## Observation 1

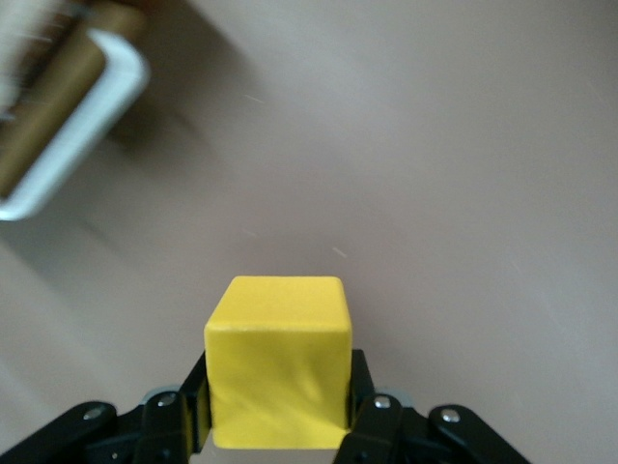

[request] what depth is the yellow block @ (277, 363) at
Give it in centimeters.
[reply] 12.5
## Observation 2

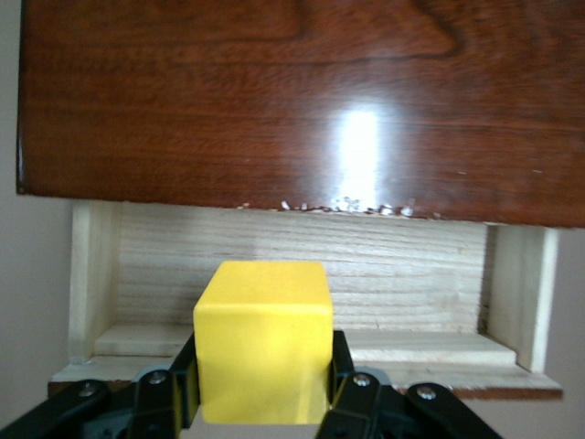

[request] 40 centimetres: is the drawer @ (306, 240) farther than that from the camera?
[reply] nope
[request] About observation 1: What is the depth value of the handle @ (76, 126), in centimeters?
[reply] 26.3
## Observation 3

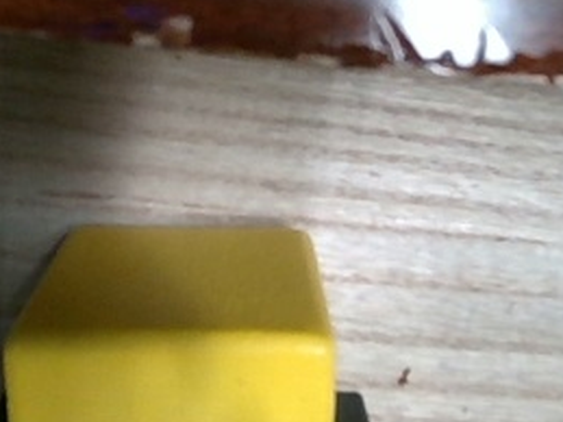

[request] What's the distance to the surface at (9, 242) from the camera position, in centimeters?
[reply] 17.0
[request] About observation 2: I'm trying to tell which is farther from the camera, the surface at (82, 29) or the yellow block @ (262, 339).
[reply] surface at (82, 29)
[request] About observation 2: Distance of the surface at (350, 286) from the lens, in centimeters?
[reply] 28.1
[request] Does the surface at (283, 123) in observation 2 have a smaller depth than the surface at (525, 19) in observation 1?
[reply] yep
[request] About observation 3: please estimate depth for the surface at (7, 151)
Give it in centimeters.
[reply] 16.5
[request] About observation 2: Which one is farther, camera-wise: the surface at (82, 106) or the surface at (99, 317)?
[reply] surface at (99, 317)
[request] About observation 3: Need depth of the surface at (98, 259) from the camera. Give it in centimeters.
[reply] 15.2
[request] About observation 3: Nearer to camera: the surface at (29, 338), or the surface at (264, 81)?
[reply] surface at (29, 338)
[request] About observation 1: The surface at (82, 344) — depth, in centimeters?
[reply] 46.0
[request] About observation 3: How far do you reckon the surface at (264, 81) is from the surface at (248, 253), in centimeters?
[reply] 3.5
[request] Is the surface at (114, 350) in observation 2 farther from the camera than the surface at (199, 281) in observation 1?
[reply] nope
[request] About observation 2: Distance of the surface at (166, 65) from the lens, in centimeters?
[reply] 17.8
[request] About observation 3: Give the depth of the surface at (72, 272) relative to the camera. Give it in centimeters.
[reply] 14.6
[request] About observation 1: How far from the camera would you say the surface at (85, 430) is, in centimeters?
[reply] 10.4
